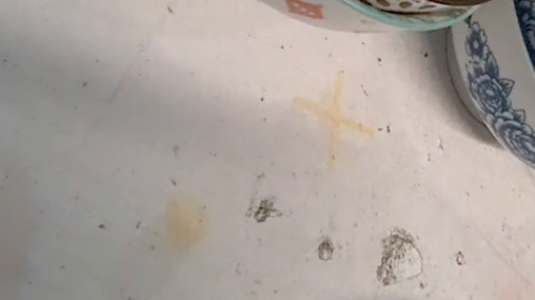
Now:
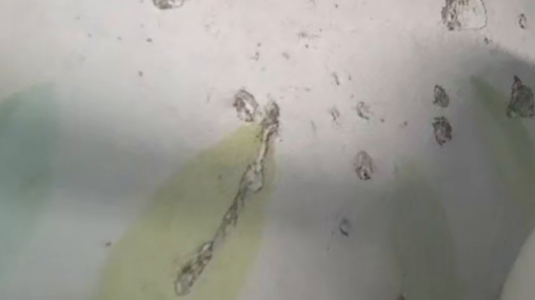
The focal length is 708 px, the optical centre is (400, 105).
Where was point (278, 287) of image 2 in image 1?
out of view
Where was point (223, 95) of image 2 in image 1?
out of view
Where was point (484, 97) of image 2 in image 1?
out of view
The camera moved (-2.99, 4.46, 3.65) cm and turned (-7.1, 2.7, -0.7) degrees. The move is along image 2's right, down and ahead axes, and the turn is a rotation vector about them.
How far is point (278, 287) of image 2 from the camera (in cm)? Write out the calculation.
Same point in image 1: out of view, so can't triangulate
Depth ≈ 14.1 cm
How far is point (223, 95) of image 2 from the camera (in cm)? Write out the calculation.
Same point in image 1: out of view, so can't triangulate
Depth ≈ 13.7 cm
